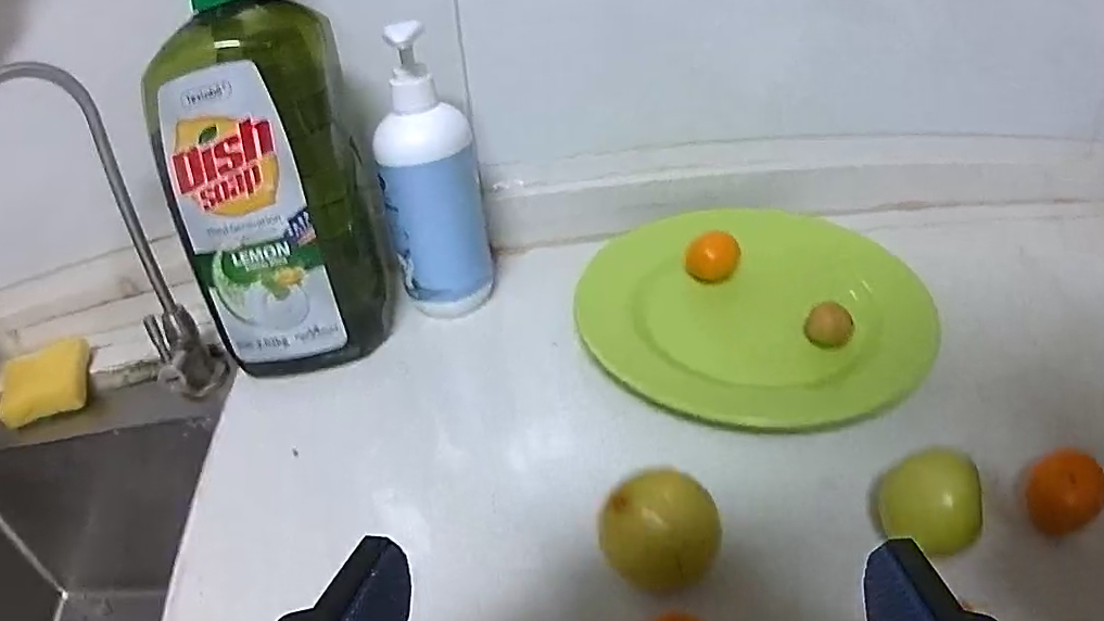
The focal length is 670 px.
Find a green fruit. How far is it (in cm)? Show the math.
Pixel: (659, 533)
Endpoints: (618, 487), (704, 574)
Size in the image = sqrt((704 - 618)^2 + (574 - 487)^2) = 122 px
Physical size ≈ 4.8 cm
Depth = focal length * physical size / size in the image = 670 * 4.8 / 122 = 26.4 cm
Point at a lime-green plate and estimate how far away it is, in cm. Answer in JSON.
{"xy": [720, 352], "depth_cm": 37.8}
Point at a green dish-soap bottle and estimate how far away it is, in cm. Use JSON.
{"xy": [267, 186], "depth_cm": 29.8}
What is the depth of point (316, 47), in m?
0.292
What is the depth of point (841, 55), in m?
0.447
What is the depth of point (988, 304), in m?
0.418
